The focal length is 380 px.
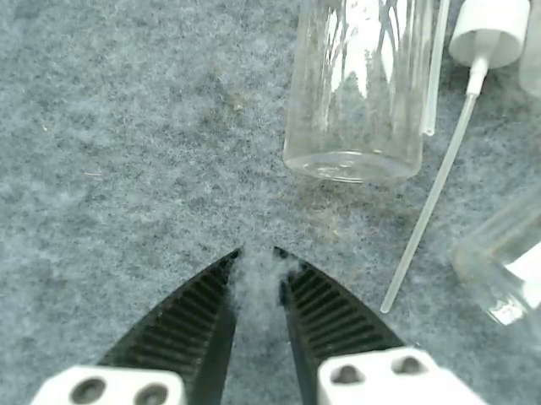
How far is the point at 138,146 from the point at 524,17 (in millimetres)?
138

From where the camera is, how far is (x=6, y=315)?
133mm

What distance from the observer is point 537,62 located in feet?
0.463

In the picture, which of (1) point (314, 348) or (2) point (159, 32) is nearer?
(1) point (314, 348)

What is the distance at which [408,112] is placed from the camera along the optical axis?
0.113 m

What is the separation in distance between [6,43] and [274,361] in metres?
0.153

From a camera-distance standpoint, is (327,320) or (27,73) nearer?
(327,320)

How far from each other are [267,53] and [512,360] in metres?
0.139

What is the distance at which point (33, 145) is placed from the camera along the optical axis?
139 millimetres

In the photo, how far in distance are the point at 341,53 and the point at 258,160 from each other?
0.153 feet

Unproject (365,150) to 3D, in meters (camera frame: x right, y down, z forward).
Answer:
(0.027, -0.014, 0.107)

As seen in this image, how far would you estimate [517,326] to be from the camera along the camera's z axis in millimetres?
132

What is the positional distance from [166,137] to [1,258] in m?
0.072

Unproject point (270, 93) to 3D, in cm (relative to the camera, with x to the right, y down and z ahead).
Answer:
(0.0, -4.0, 14.1)

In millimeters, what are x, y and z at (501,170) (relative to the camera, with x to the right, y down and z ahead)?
(83, -11, 138)

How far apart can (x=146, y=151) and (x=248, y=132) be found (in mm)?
37

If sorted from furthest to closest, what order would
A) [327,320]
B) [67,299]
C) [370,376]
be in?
[67,299] > [327,320] > [370,376]

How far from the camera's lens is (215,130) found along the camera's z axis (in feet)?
0.457

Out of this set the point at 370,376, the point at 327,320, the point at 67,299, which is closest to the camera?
the point at 370,376

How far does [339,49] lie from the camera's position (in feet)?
0.365

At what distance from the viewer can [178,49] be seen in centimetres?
14.2

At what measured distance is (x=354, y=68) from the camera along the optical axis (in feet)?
0.356

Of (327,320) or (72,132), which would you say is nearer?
(327,320)
